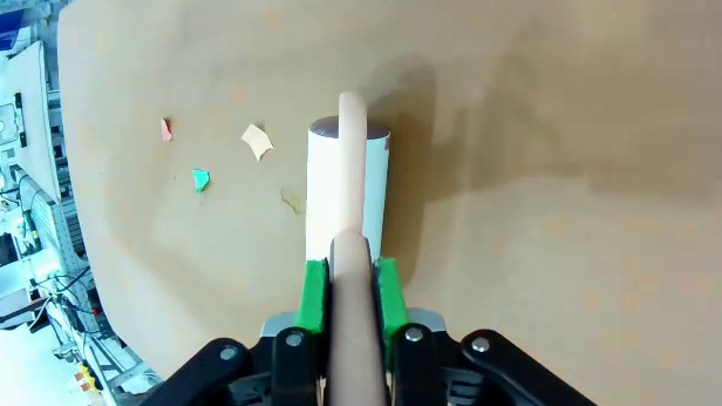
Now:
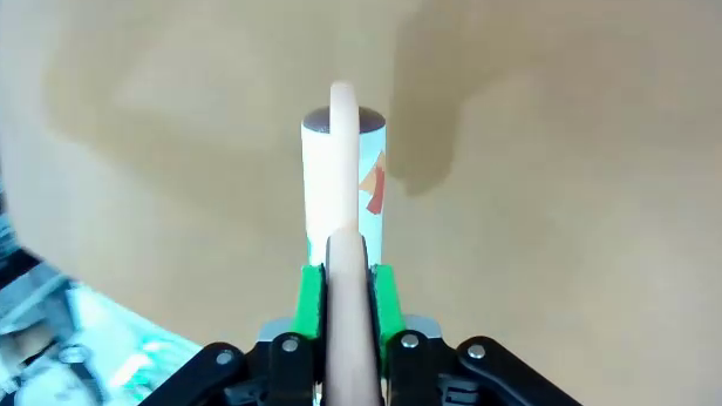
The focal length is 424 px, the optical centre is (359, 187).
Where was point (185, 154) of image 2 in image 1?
[208, 295]
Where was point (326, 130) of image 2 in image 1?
moved
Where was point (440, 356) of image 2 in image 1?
on the gripper
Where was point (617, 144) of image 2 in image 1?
[633, 350]
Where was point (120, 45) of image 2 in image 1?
[149, 186]
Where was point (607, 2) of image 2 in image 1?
[616, 156]
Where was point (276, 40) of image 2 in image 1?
[254, 206]
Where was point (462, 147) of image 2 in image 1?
hidden
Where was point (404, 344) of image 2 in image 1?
on the gripper
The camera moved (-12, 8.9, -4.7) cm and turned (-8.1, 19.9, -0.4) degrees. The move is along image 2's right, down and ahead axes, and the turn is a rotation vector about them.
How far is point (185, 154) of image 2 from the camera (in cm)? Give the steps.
Same point in image 1: (208, 295)
Lens distortion: too large to triangulate
Depth by eye: about 39.3 cm
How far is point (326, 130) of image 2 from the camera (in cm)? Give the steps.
Same point in image 1: it moved, so can't triangulate
Depth by eye: about 20.6 cm
